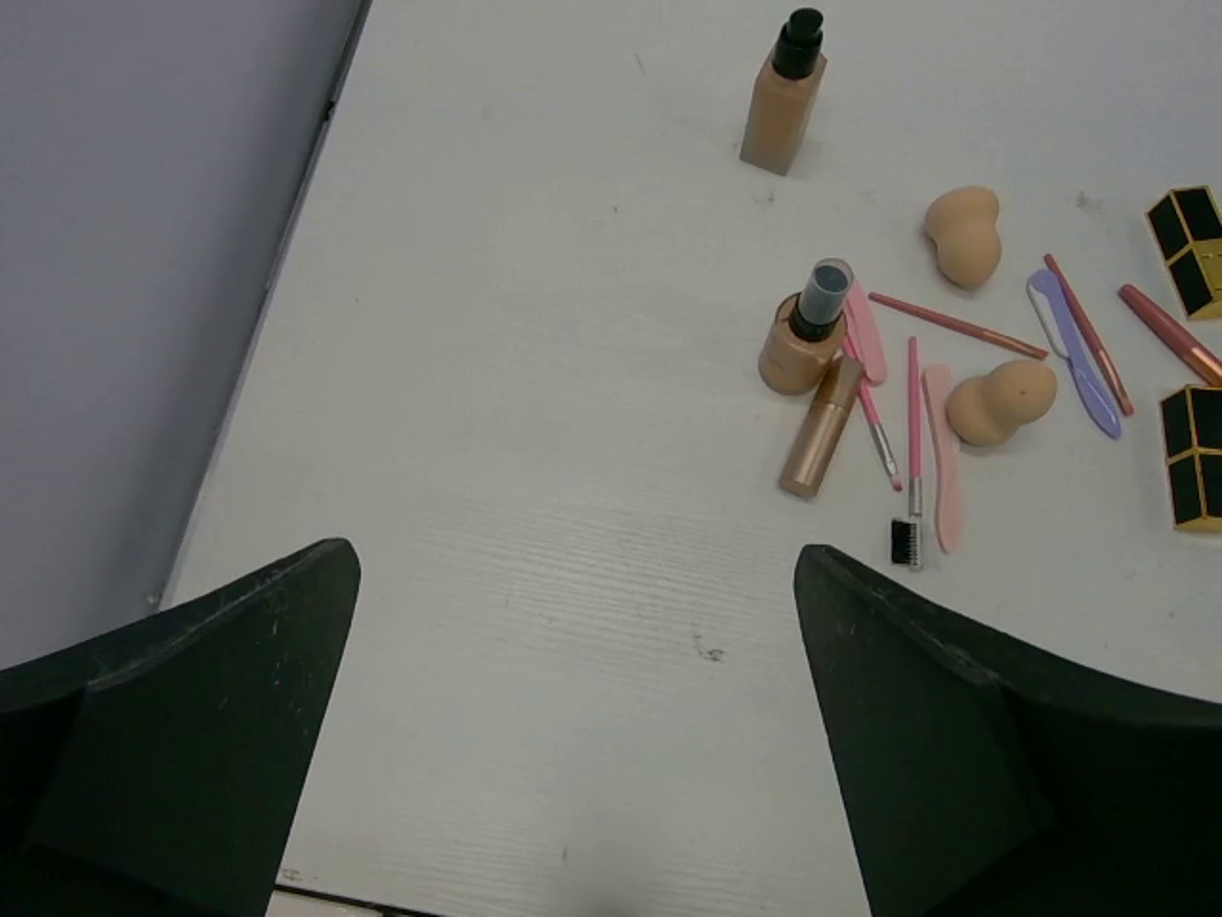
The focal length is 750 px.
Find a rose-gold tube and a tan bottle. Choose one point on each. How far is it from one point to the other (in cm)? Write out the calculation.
Rose-gold tube: pixel (825, 421), depth ≈ 38.9 cm
Tan bottle: pixel (787, 85), depth ≈ 39.6 cm
Offset across the image ≈ 18.2 cm
Depth offset = 39.6 − 38.9 = 0.7 cm
Total distance = √(offset across the image² + depth offset²) = √(18.2² + 0.7²) = 18.2 cm
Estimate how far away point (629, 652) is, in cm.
37.5
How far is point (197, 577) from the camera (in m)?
0.393
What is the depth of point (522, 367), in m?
0.423
